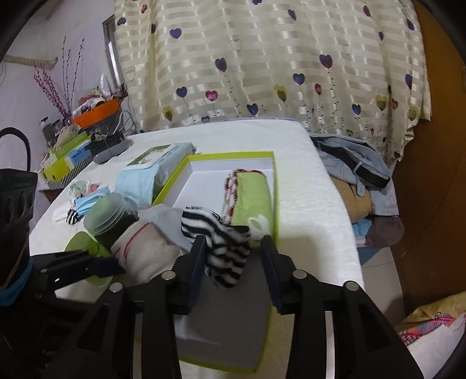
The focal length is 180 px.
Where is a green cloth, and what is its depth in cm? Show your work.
Location: (253, 205)
Edges: (235, 204), (271, 204)
Span in pixels = 271 - 235 = 36 px
Real span ≈ 3.8 cm
Distance from the camera = focal length * real span / span in pixels = 180 * 3.8 / 36 = 19.0 cm
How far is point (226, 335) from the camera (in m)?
0.120
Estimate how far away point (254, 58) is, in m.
0.522
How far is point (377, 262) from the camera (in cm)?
69.1
